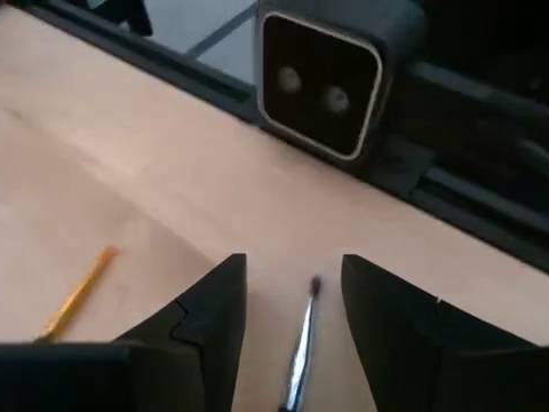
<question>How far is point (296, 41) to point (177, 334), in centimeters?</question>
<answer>I'd say 9.0 cm.</answer>
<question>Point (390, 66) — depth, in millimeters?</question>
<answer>Estimated at 102 mm.</answer>
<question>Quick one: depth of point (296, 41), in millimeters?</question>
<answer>Depth: 112 mm.</answer>
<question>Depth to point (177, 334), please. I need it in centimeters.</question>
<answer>About 6.2 cm.</answer>
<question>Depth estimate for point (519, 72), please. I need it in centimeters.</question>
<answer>46.3 cm or so.</answer>
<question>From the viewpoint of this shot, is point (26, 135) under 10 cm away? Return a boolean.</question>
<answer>false</answer>
